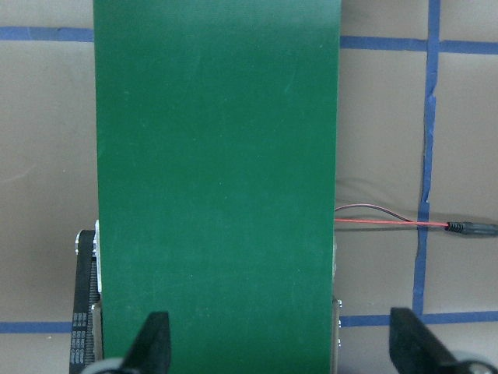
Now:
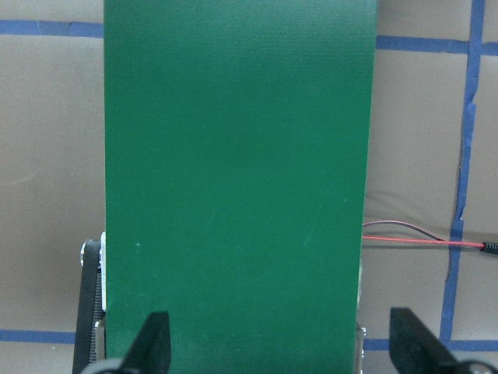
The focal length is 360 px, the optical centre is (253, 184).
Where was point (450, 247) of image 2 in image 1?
[418, 227]
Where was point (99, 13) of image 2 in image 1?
[86, 19]
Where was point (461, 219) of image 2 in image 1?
[427, 201]
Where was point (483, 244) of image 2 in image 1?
[447, 223]
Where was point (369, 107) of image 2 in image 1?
[336, 98]
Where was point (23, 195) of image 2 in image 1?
[17, 191]
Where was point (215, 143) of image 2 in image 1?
[199, 134]
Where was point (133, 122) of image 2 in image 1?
[123, 117]
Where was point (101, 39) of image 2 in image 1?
[89, 42]
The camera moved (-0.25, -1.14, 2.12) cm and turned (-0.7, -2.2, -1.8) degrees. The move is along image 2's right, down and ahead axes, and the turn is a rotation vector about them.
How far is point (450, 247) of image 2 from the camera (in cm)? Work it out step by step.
Match in image 1: (418, 227)
Lens distortion: small
Without the rotation = (418, 227) rotated by (0.7, 2.2, 1.8) degrees = (433, 229)
Parallax in y = 229 - 247 = -18 px
Pixels from centre = 229 - 184 = 45 px
Depth = (focal length × move down - pixels from centre × move ahead) / parallax = (360 × (-1.14) - 45 × 2.12) / (-18) = (-410.4 - 95.4) / (-18) = -505.8 / (-18) = 28.1 cm
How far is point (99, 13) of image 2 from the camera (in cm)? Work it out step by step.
Match in image 1: (86, 19)
Lens distortion: small
Without the rotation = (86, 19) rotated by (0.7, 2.2, 1.8) degrees = (107, 12)
Parallax in x = 107 - 99 = 8 px, too small to triangulate
Estimated depth ≈ 26.2 cm
